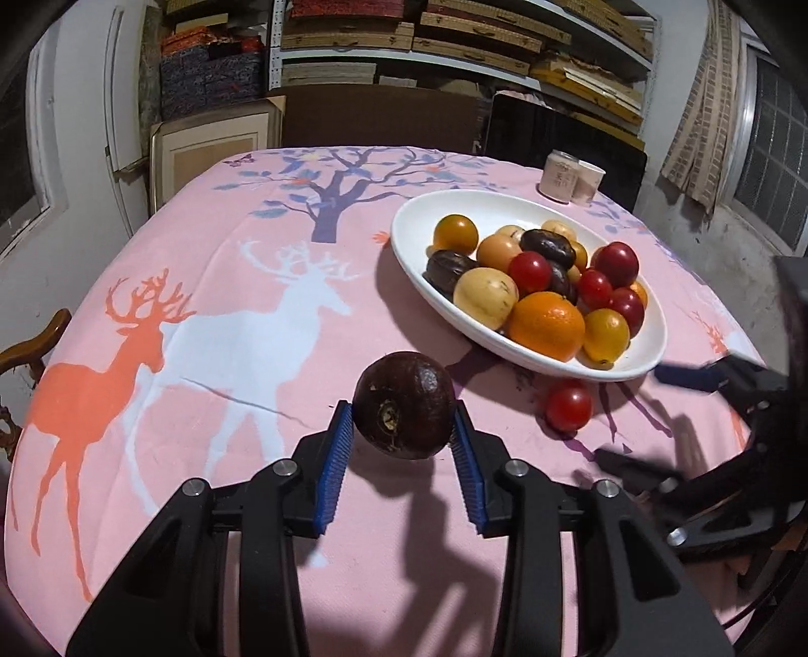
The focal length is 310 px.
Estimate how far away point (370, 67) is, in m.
0.946
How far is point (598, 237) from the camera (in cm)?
29.0
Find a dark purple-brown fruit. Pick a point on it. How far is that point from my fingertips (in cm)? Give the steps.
Where the fingertips would meet: pixel (399, 414), depth ≈ 13.1 cm
Dark purple-brown fruit: pixel (405, 393), depth ≈ 10.5 cm
Forward = object depth - fingertip depth = 10.5 - 13.1 = -2.6 cm
Right of the fingertips ≈ 0.2 cm
Down from the fingertips ≈ -1.4 cm
Distance = √(forward² + right² + down²) = √((-2.6)² + 0.2² + (-1.4)²) = 3.0 cm
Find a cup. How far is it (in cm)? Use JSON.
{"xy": [590, 174], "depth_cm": 44.4}
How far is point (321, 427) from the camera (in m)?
0.143
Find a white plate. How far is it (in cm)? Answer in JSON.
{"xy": [489, 210], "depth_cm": 31.7}
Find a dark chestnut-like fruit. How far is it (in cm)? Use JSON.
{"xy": [545, 242], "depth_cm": 21.1}
